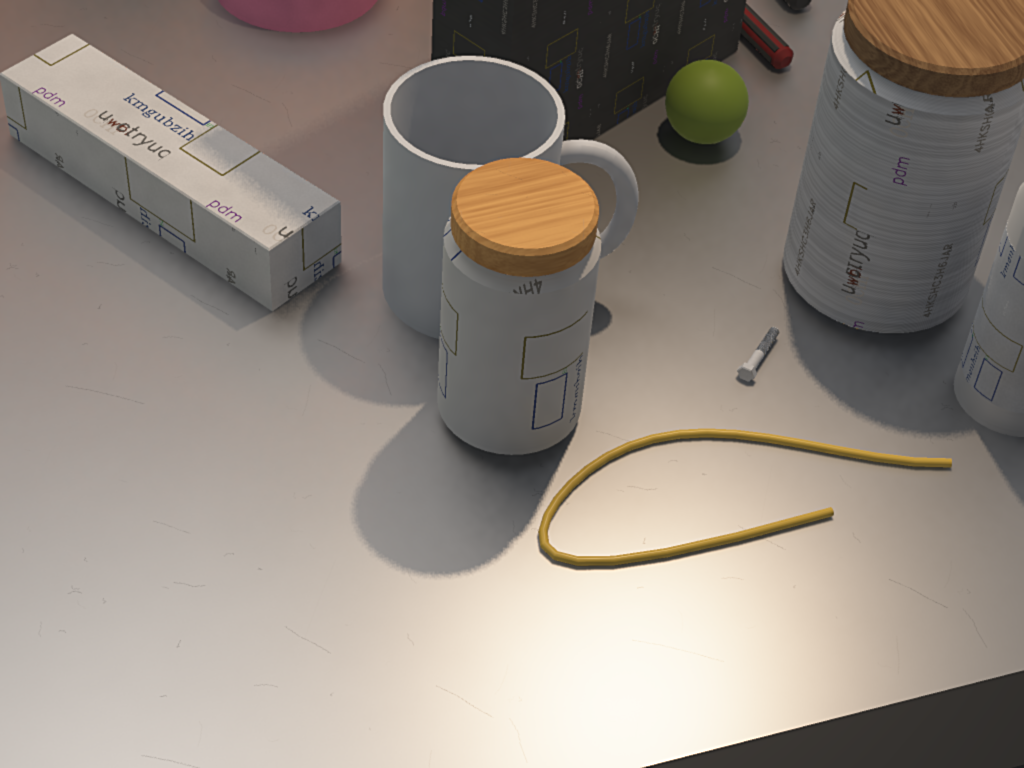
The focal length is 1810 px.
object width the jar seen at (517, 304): 2.5 inches
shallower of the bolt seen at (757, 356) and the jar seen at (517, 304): The jar
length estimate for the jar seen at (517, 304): 5.1 inches
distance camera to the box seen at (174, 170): 33.2 inches
